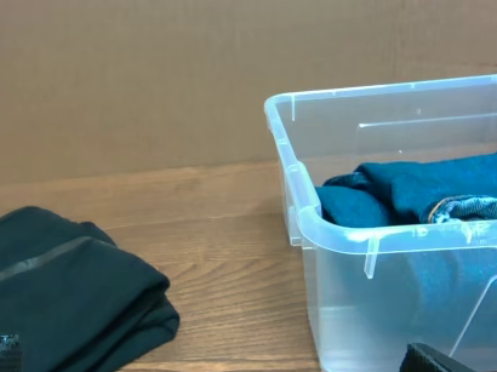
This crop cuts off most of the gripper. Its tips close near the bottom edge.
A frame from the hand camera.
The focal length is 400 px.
Tell me the distance from the viewpoint to the container at (306, 230).
20.1 cm
For alignment with the container at (306, 230), is a rightward move of the end effector required? Answer yes or no.
yes
